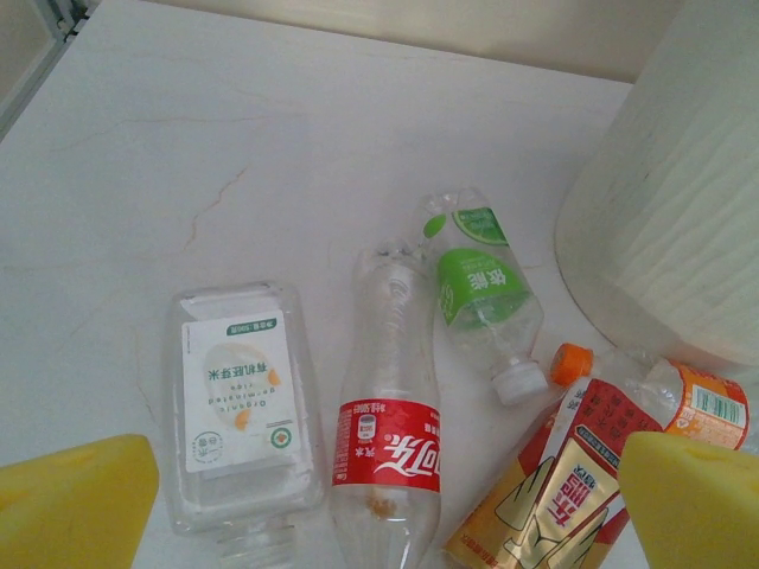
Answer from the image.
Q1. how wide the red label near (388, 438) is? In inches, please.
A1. 2.3 inches.

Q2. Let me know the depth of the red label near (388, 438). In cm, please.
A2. 25.3 centimeters.

